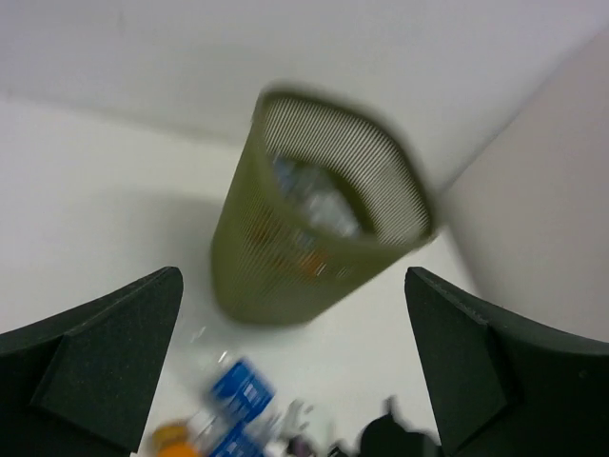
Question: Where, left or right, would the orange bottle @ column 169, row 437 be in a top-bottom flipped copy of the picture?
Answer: Left.

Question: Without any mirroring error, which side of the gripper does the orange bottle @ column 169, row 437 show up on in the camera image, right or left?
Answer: Left.

